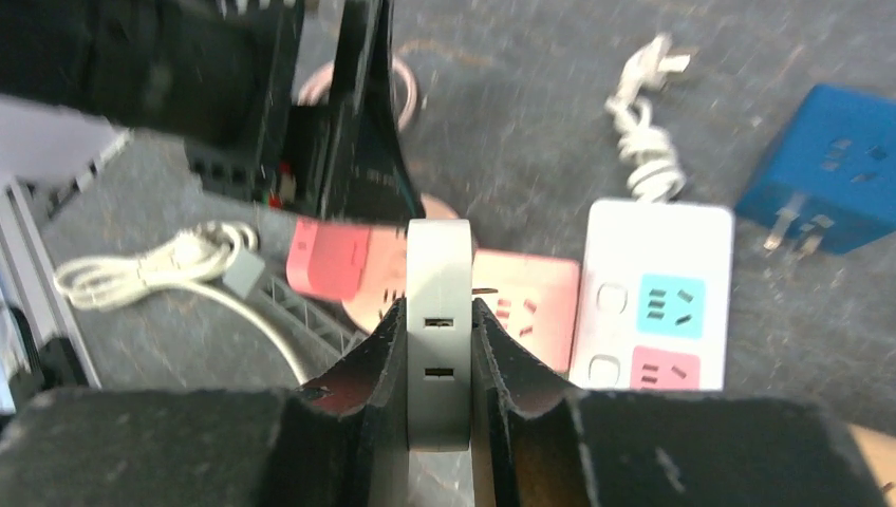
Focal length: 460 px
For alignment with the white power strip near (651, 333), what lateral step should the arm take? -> 11.6 cm to the right
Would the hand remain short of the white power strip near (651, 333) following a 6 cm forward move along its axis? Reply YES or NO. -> NO
